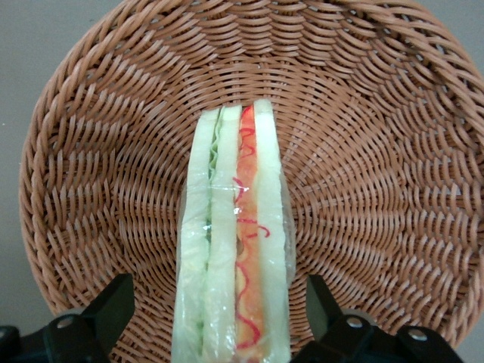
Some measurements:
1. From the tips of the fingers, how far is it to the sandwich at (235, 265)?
0.041 m
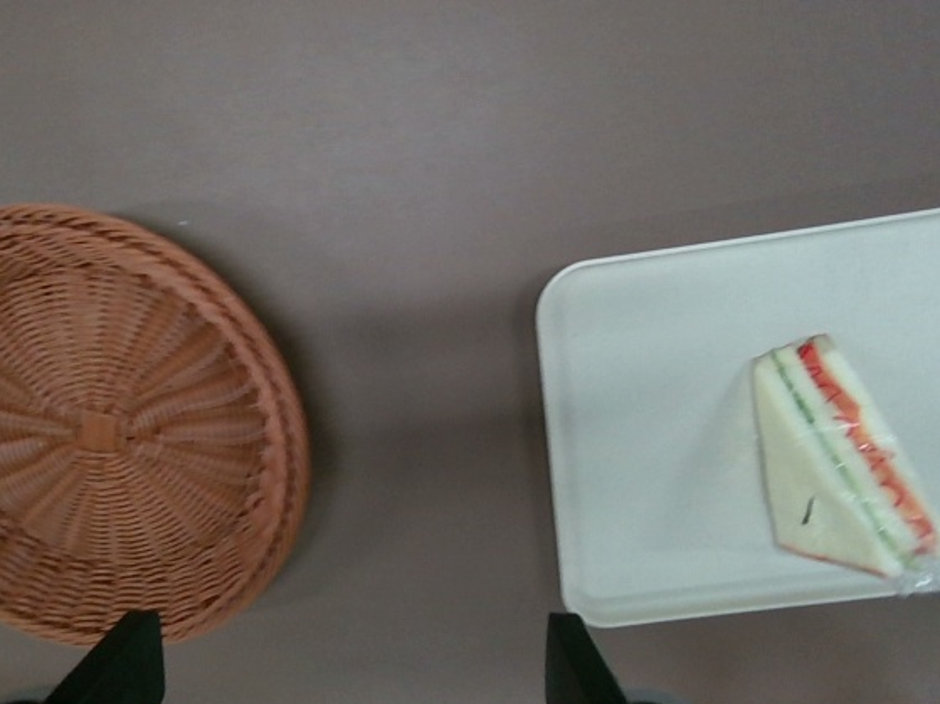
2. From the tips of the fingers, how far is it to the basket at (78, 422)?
0.349 m
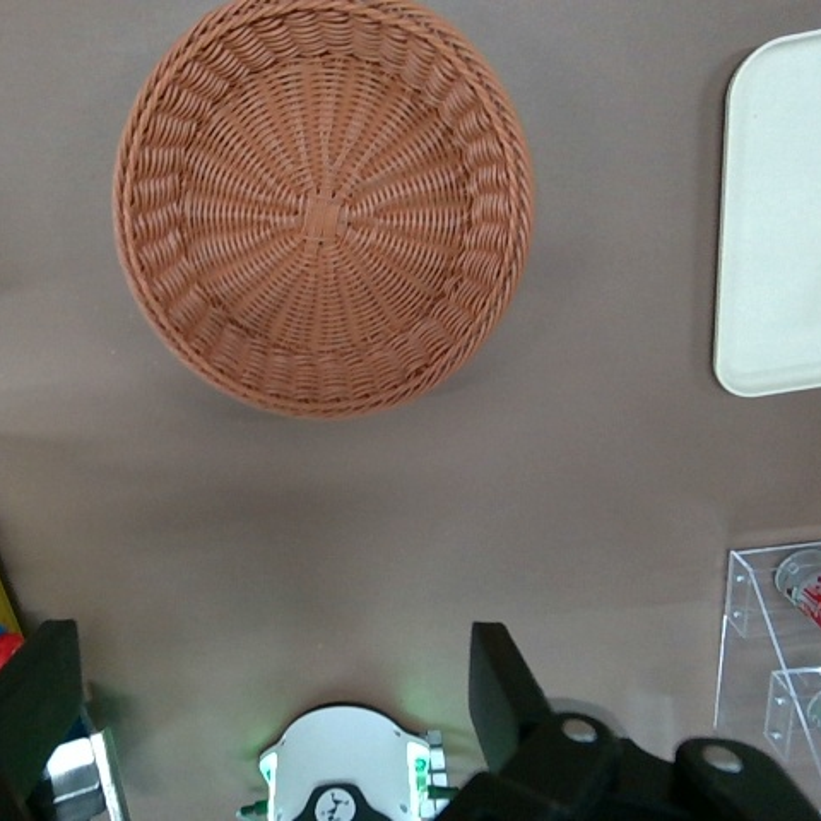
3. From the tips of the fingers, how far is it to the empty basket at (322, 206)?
0.393 m
